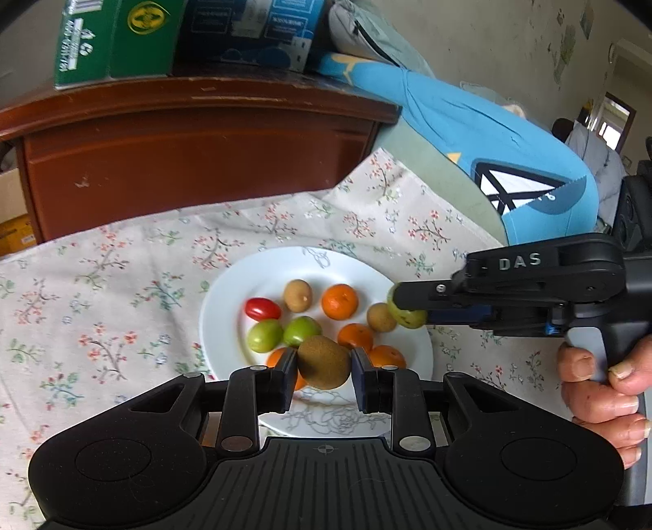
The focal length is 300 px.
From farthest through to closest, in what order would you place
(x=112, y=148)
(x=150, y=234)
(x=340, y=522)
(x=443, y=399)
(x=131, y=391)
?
(x=150, y=234)
(x=112, y=148)
(x=131, y=391)
(x=443, y=399)
(x=340, y=522)

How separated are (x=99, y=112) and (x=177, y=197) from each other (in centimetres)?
14.0

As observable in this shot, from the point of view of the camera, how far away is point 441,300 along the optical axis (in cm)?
16.9

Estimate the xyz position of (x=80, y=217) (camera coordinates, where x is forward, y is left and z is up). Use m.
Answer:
(0.236, 0.258, 0.067)

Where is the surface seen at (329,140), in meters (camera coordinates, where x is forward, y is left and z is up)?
(0.366, -0.003, 0.184)

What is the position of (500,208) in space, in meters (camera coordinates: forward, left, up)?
(0.297, -0.195, 0.083)

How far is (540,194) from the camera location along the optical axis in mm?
258

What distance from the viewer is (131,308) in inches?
8.72

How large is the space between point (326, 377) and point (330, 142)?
32.0 cm

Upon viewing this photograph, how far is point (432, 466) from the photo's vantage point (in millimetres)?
52

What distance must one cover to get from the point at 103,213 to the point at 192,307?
15.3cm

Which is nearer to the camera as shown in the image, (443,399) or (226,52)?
(443,399)

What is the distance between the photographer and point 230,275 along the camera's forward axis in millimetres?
265

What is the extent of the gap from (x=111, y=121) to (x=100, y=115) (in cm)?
1.8

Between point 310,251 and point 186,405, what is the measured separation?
0.257 meters

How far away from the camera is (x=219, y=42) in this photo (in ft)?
1.212

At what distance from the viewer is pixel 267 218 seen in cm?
36.7

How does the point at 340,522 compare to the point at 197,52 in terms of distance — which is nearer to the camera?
the point at 340,522

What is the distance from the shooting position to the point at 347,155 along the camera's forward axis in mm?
402

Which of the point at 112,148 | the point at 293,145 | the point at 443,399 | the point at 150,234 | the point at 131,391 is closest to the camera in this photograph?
the point at 443,399

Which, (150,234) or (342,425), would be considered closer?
(342,425)

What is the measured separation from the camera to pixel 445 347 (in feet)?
0.940

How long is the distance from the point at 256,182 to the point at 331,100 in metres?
0.134
